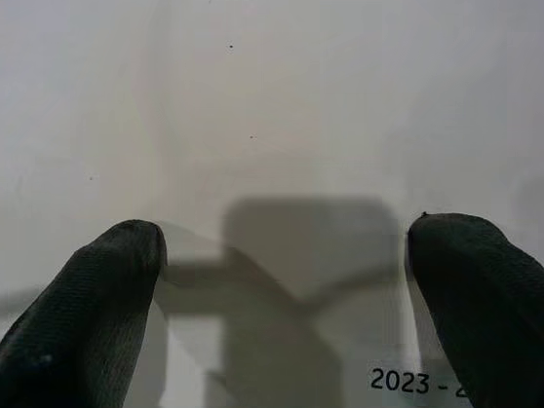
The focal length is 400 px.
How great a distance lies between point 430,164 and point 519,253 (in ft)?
0.13

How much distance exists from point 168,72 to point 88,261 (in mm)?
62

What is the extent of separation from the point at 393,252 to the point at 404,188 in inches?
0.69

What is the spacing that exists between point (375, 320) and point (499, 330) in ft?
0.13

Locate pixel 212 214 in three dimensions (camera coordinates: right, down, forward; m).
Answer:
(-0.016, 0.003, 0.105)

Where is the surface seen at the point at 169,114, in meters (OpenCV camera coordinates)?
(-0.029, -0.025, 0.110)

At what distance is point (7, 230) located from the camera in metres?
0.10

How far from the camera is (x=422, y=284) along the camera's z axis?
9.1cm

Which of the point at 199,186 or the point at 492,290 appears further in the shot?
the point at 199,186

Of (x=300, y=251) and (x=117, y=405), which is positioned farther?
(x=300, y=251)

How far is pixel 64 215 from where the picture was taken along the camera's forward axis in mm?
106

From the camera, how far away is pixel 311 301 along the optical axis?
103 millimetres

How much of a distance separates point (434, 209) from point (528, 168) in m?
0.03

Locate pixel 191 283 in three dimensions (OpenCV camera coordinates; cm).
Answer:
(-2.2, 2.1, 10.5)

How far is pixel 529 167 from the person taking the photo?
109 mm

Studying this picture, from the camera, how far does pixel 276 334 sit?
0.10 m

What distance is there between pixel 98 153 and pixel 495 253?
9.9 centimetres

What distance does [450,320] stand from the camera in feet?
0.27

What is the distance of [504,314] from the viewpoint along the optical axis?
6.6 centimetres

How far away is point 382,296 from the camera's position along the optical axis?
104 millimetres
